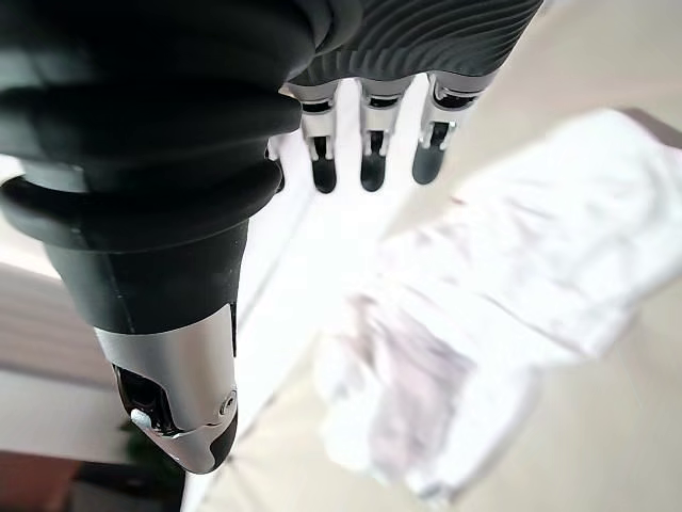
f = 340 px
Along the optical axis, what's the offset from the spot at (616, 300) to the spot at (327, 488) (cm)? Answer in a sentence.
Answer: Depth-wise, the spot at (327, 488) exceeds the spot at (616, 300) by 18.2 centimeters.
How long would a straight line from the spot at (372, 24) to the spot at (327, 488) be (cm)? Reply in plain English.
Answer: Straight-line distance, the spot at (372, 24) to the spot at (327, 488): 48.4 centimeters.
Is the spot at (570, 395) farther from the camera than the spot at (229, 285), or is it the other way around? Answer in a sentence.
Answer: Seen from the camera, of the spot at (570, 395) and the spot at (229, 285) the further one is the spot at (570, 395).
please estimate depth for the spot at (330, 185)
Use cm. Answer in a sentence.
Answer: The distance from the camera to the spot at (330, 185) is 17.3 centimeters.
